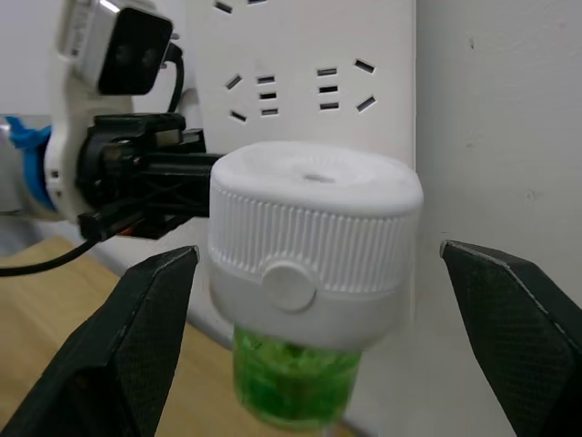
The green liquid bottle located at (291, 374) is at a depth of 0.099 m.
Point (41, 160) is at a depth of 0.168 m.
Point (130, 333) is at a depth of 0.063 m.
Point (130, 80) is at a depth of 0.164 m.
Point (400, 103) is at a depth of 0.145 m.
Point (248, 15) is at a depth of 0.146 m.
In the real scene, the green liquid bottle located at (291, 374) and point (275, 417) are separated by 0.018 m, point to point.
